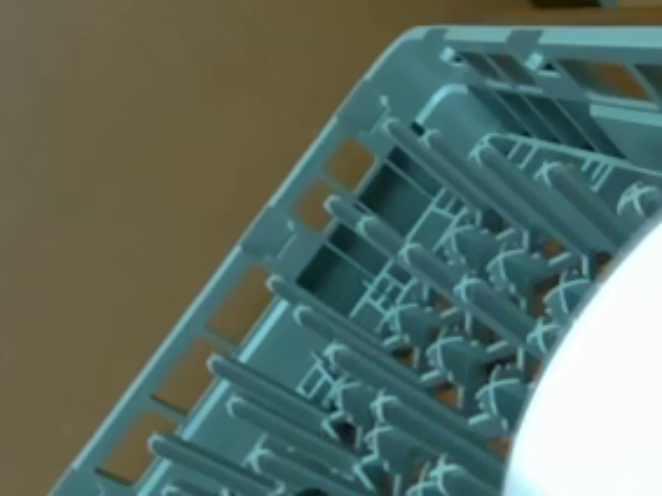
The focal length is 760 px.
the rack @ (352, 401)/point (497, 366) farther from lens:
the rack @ (352, 401)
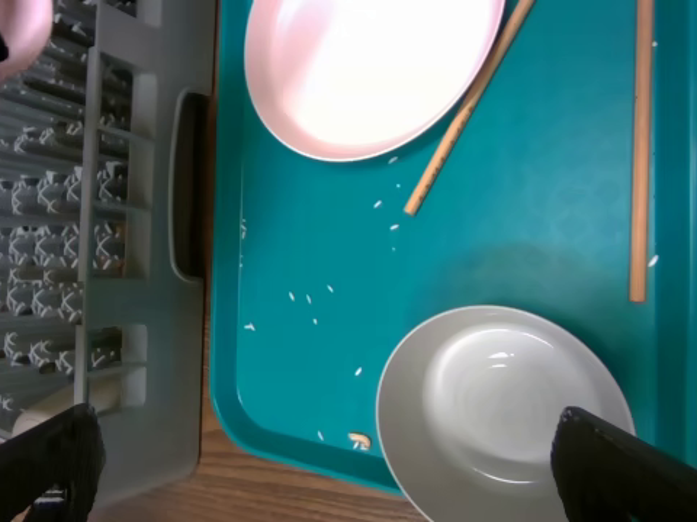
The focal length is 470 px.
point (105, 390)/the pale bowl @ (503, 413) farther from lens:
point (105, 390)
